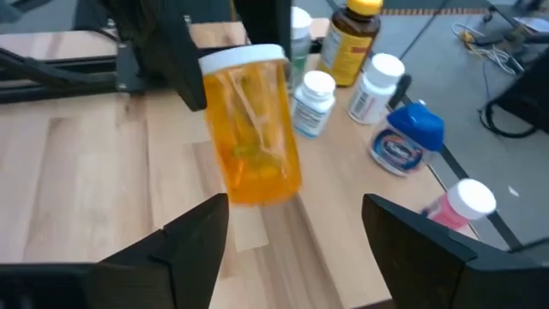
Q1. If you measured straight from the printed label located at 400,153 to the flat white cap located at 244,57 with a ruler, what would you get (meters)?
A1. 0.289 meters

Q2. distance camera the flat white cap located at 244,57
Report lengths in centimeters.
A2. 11.7 centimeters

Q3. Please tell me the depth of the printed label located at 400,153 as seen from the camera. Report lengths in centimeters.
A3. 34.7 centimeters

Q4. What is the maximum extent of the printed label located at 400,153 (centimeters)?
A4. 6.1 centimeters

